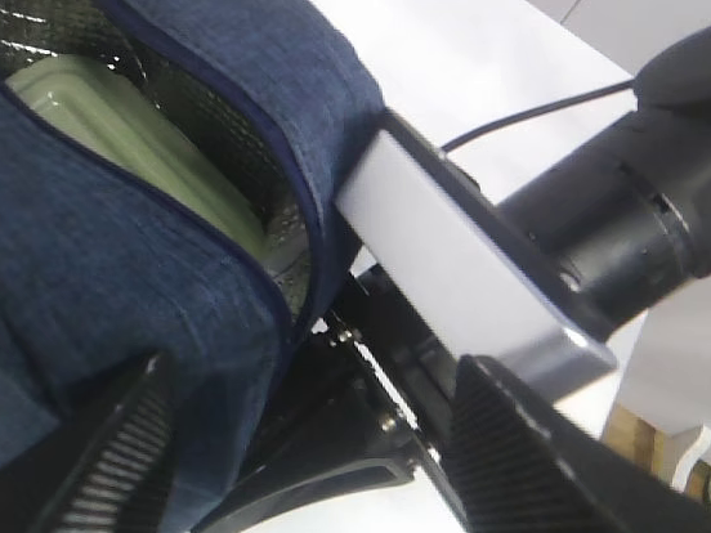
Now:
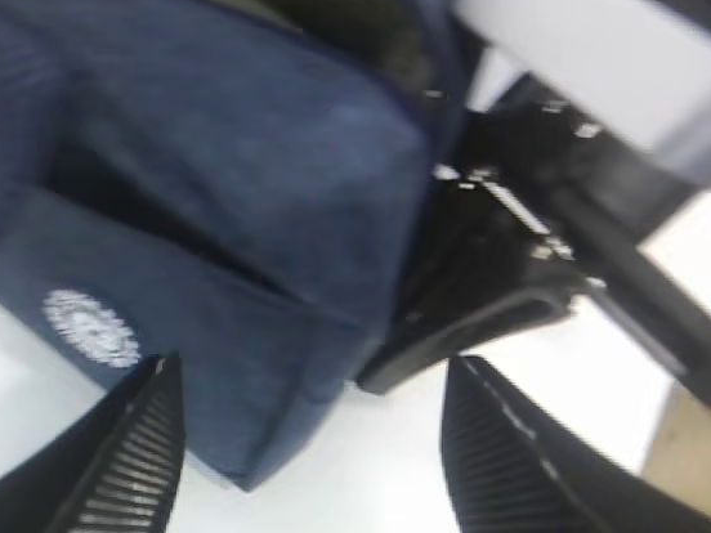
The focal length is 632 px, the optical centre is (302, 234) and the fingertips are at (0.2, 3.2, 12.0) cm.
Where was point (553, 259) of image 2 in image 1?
[399, 429]
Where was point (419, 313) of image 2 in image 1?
[266, 466]
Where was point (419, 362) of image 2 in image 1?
[261, 514]
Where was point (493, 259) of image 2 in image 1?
[346, 422]
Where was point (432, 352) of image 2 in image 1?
[275, 505]
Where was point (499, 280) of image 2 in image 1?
[347, 444]
